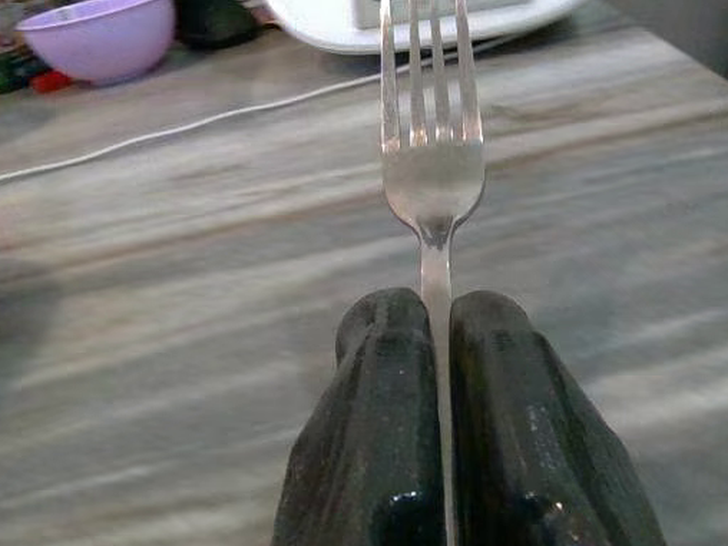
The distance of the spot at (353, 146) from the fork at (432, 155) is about 19 cm.
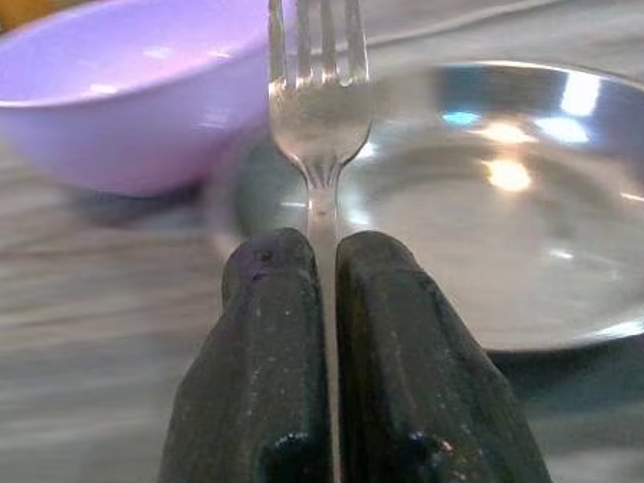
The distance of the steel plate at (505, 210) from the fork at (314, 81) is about 10 cm.
